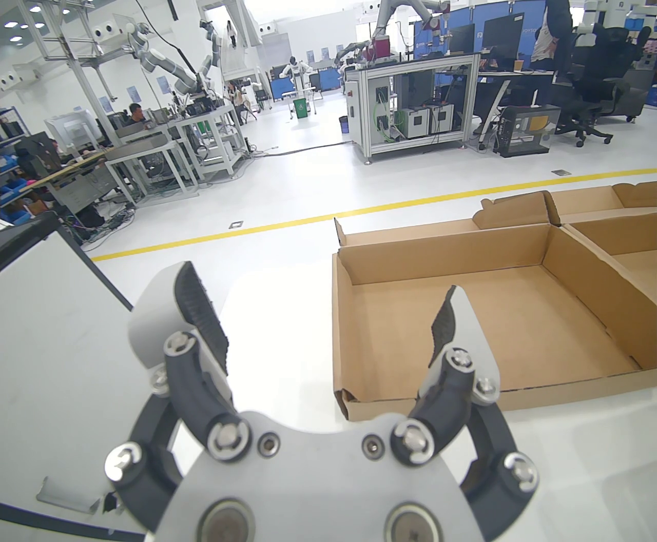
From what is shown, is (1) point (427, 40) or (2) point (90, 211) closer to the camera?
(1) point (427, 40)

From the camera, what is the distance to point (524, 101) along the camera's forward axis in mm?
2458

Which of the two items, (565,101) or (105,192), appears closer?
(565,101)

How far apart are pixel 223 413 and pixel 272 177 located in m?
3.439

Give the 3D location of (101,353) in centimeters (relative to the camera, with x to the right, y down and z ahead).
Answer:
(-41.2, 14.8, 43.8)

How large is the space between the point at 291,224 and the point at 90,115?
12.172 ft

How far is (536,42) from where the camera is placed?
87.49 inches

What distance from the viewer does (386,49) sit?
2.518 m

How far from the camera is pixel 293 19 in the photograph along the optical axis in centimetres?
465.6

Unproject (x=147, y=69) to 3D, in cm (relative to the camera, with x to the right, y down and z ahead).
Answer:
(-191.4, -226.4, 251.2)

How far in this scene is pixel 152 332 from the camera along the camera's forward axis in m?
0.082

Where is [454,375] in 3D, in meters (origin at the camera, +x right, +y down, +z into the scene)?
(0.042, 0.032, 0.076)

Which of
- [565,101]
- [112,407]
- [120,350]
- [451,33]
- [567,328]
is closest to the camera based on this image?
[567,328]

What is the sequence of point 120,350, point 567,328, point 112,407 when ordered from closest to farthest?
point 567,328 → point 112,407 → point 120,350

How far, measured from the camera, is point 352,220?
6.733ft

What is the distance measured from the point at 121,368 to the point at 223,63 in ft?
16.627

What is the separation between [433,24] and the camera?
7.829 feet

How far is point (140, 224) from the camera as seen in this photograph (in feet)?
9.482

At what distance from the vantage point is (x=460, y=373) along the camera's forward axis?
0.248 ft

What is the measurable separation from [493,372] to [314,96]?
23.646 ft

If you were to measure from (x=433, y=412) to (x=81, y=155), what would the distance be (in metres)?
4.810

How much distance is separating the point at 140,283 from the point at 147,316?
2295mm

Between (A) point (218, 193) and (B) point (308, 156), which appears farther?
(B) point (308, 156)
